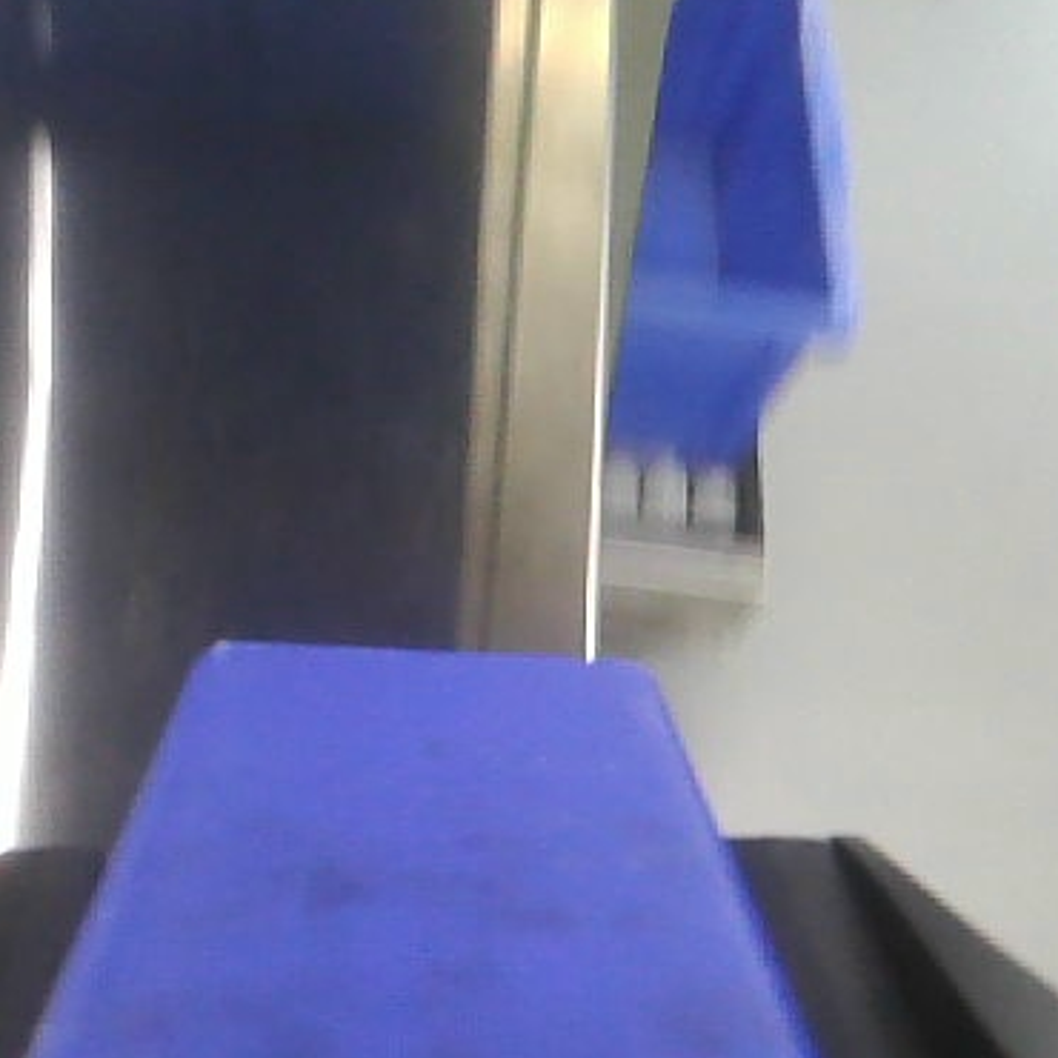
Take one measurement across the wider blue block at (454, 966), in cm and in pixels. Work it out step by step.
Real size ~ 4.0 cm
Edge pixels: (67, 966), (773, 966)
Size in pixels = 773 - 67 = 706 px
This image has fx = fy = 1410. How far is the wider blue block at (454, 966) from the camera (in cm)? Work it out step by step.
Distance from the camera = focal length * real size / size in pixels = 1410 * 4.0 / 706 = 8.0 cm
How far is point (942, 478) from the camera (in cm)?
119.5
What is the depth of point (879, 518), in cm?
117.5
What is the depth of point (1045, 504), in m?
1.18
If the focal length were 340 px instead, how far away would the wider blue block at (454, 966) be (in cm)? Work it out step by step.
Distance from the camera = focal length * real size / size in pixels = 340 * 4.0 / 706 = 1.9 cm
